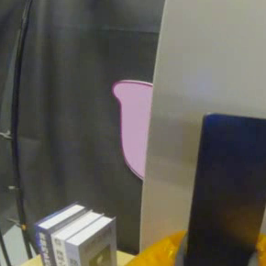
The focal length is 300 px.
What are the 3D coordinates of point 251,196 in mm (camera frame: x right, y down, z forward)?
(46, 30, 110)

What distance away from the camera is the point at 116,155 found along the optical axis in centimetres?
77.3

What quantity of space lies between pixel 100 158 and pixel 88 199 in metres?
0.15

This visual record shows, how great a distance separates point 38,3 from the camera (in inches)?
31.21

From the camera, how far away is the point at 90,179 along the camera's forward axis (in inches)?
32.17

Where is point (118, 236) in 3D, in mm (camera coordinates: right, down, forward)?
(-56, 335, 821)

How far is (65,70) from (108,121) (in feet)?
0.67

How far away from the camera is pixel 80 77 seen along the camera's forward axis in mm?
778

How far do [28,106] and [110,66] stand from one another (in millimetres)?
291

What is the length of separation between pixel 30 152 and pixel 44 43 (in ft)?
1.18

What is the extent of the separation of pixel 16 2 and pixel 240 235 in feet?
3.00

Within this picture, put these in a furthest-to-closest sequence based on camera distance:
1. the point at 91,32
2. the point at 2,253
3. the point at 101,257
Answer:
the point at 2,253 > the point at 91,32 > the point at 101,257

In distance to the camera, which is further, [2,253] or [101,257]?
[2,253]

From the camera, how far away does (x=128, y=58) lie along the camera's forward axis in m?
0.72

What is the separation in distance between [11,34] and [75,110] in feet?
1.11

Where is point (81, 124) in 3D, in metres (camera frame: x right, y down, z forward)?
(-0.137, -0.025, 0.797)

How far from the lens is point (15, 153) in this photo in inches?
34.77

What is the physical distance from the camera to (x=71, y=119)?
0.81 meters

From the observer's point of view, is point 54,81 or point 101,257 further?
point 54,81

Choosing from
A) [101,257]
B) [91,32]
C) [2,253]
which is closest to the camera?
[101,257]

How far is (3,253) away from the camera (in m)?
0.95

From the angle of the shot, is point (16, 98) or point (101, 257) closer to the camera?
point (101, 257)

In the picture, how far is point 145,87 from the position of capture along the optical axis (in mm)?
711
